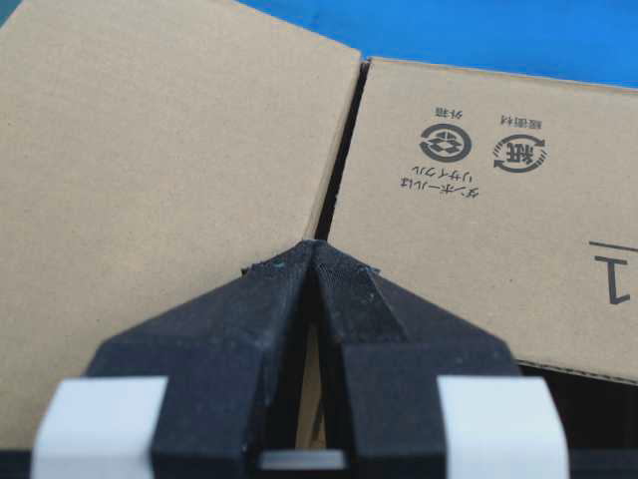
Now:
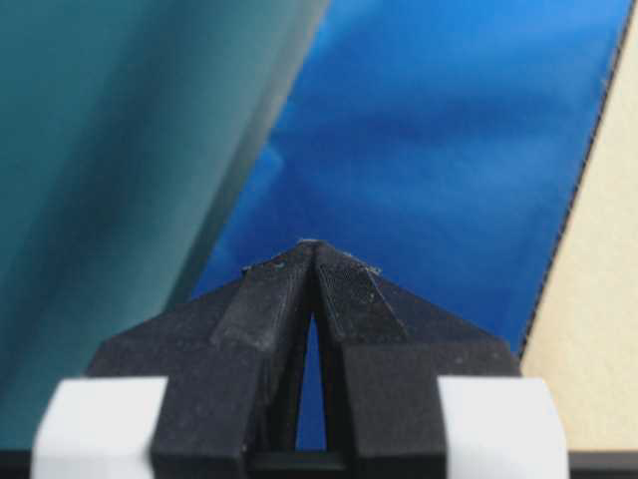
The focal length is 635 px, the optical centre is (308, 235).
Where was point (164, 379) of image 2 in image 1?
on the gripper
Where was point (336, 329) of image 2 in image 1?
on the gripper
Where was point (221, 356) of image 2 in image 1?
on the gripper
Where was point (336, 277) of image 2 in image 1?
on the gripper
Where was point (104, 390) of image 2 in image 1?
on the gripper
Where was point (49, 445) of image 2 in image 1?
on the gripper
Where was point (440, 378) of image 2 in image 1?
on the gripper
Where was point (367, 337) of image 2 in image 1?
on the gripper
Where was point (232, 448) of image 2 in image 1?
on the gripper
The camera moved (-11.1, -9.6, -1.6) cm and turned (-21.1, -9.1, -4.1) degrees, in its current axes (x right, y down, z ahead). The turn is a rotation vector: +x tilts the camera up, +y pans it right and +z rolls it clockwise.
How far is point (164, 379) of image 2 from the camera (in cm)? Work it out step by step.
Same point in image 1: it moves with the camera, so can't triangulate
Depth ≈ 7.2 cm
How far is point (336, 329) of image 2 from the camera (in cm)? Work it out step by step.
Same point in image 1: it moves with the camera, so can't triangulate
Depth ≈ 8.9 cm
